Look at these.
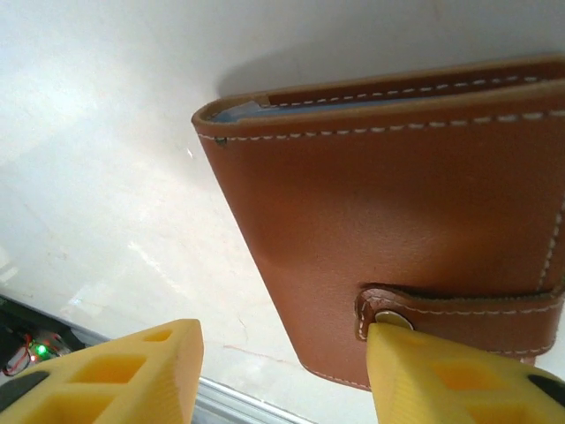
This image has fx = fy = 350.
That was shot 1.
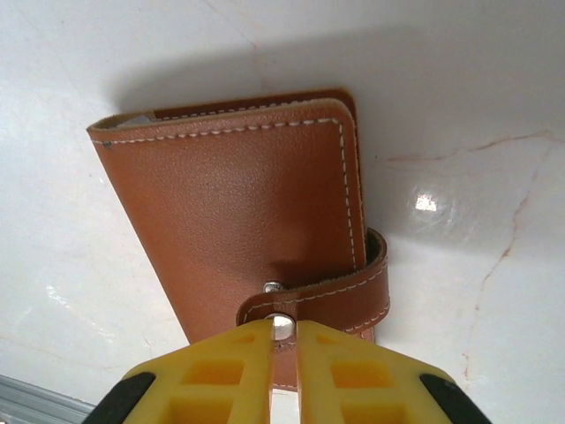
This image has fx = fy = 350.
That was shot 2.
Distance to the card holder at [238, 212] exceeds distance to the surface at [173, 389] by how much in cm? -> 3.2 centimetres.
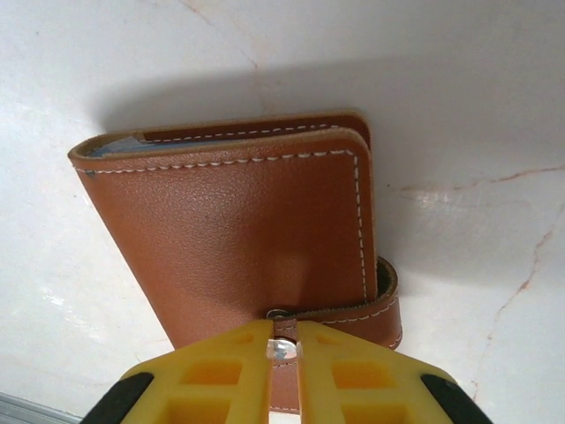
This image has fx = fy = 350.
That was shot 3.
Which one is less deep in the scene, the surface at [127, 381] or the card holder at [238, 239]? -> The surface at [127, 381].
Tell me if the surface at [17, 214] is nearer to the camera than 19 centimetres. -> Yes.
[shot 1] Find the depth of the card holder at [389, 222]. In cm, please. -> 7.0 centimetres.
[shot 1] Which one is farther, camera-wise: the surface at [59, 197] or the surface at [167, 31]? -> The surface at [59, 197].
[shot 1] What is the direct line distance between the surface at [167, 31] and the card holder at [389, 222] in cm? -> 6.7 centimetres.
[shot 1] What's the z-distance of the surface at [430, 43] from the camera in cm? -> 6.2 centimetres.
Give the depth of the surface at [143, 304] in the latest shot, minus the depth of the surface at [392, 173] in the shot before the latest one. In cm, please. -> 4.6 centimetres.
